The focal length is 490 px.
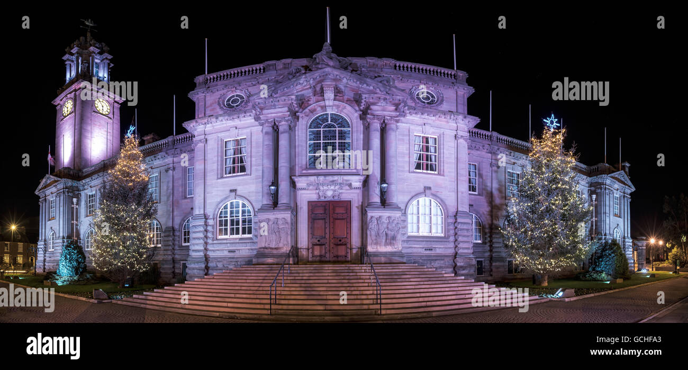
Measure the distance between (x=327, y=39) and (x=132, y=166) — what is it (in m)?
15.1

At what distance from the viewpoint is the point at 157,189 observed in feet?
123

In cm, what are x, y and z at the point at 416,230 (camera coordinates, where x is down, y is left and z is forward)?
(248, -394, 2686)

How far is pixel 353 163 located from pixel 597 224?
102ft

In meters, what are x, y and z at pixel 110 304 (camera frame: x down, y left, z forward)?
(5.53, 10.86, 22.86)

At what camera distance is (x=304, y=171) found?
24.8 m

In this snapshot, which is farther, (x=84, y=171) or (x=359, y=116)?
(x=84, y=171)

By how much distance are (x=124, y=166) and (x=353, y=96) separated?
16012mm

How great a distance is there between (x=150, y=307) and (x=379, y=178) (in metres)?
12.0

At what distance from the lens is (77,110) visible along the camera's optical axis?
171ft

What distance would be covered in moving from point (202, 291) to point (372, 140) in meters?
10.9

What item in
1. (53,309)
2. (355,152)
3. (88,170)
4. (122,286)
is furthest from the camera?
(88,170)

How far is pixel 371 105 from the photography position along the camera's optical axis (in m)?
25.2

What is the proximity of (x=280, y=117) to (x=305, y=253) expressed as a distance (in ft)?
23.4

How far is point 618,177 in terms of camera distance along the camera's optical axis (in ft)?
156

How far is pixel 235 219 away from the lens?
1079 inches

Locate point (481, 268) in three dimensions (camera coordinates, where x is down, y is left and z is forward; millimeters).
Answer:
(5563, -9230, 32938)

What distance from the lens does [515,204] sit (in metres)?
30.7

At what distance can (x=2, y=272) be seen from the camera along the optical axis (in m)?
48.9

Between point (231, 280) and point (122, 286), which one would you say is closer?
point (231, 280)

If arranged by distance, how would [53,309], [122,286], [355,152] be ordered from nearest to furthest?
1. [53,309]
2. [355,152]
3. [122,286]

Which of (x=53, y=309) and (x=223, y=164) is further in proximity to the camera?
(x=223, y=164)

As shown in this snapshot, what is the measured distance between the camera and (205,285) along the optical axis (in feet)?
71.2
